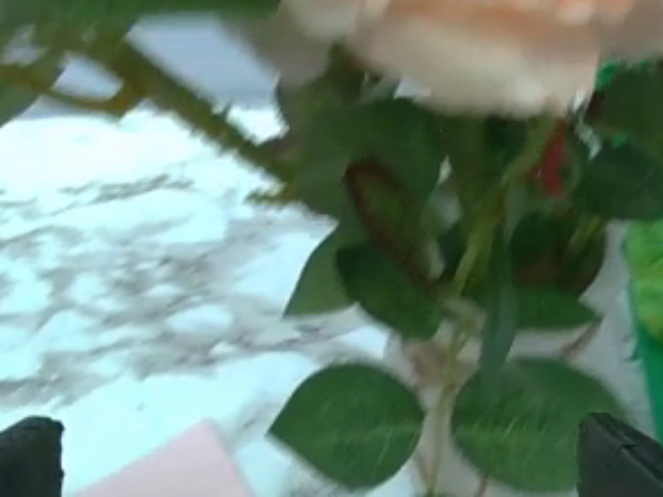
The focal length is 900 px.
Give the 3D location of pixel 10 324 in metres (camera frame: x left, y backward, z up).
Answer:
(0.208, -0.581, -0.050)

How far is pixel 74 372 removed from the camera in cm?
54.7

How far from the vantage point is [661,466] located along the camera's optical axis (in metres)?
0.113

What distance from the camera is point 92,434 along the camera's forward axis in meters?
0.517

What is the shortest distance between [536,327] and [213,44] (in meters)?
0.475

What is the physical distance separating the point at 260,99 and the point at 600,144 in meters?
0.495

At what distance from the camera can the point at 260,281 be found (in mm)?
566

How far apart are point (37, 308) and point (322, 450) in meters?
0.412

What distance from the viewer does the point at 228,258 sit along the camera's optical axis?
58.2 centimetres

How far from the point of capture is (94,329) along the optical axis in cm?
56.6

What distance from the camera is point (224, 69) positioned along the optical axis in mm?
660

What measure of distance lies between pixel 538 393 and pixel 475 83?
0.125 metres

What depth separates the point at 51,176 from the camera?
0.662m

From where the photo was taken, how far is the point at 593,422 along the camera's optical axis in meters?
0.138

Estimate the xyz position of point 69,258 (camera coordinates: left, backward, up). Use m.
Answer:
(0.176, -0.607, -0.008)

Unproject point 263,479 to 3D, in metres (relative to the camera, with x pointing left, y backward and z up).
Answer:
(0.037, -0.478, -0.126)
